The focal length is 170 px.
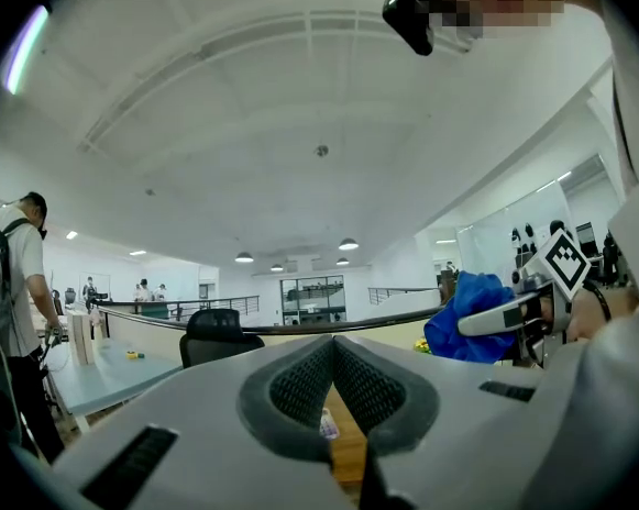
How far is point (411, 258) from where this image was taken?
3676 mm

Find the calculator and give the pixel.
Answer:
(327,423)

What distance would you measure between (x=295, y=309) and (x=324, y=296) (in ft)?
4.560

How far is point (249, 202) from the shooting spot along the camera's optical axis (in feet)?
12.400

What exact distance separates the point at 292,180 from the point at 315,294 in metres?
4.572

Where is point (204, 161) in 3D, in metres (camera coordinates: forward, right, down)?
(2.483, -2.134, -1.707)

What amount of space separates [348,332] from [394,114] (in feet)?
9.677

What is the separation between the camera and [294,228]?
5.021m

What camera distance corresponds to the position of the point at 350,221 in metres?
4.803

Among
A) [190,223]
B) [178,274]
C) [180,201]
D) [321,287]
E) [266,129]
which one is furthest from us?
[321,287]

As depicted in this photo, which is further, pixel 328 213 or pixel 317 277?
pixel 317 277

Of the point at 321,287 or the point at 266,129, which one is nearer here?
the point at 266,129

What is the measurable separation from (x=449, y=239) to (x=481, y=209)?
1091 mm

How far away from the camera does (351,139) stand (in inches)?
94.67

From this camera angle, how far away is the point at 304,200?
3.892 m

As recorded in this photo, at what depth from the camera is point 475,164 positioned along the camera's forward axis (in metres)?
1.314

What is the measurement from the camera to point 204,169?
266.6 cm

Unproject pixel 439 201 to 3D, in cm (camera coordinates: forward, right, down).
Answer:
(216.1, 186.3, -84.1)
